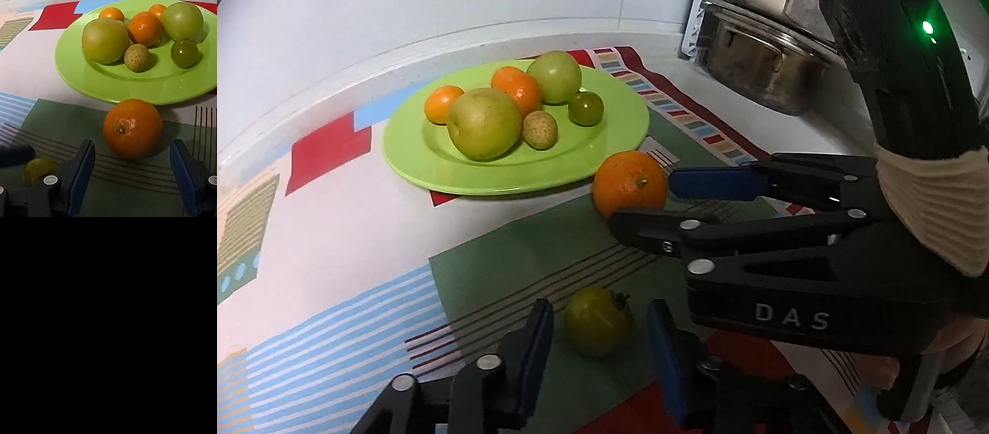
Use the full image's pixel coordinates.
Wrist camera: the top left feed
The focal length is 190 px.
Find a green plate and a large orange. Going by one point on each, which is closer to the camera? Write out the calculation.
Green plate: pixel (160, 93), depth ≈ 15.9 cm
Large orange: pixel (132, 127), depth ≈ 11.7 cm
Compare the depths: 11.7 < 15.9
Closer to the camera: large orange
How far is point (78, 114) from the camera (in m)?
0.170
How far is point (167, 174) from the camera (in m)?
0.127
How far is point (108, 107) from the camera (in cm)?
17.2
